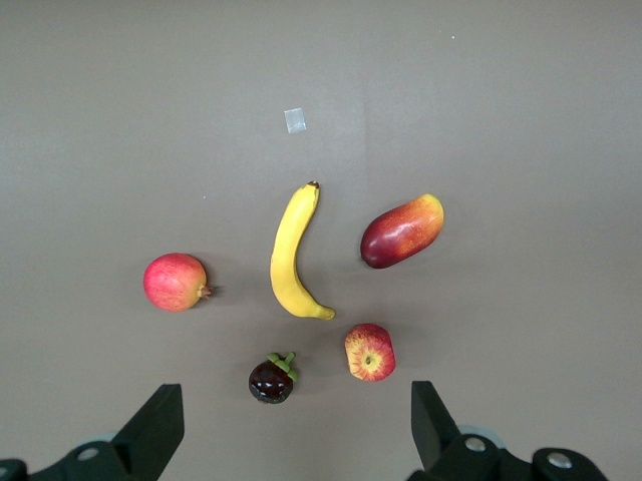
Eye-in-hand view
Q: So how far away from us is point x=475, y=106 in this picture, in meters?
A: 0.505 meters.
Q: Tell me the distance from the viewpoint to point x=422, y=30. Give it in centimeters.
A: 49.2 centimeters.
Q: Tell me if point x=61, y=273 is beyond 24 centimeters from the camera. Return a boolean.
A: True
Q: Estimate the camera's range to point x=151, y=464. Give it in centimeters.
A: 12.3 centimeters.
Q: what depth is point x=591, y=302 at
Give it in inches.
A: 21.2 inches.
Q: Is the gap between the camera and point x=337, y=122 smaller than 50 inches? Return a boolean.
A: True
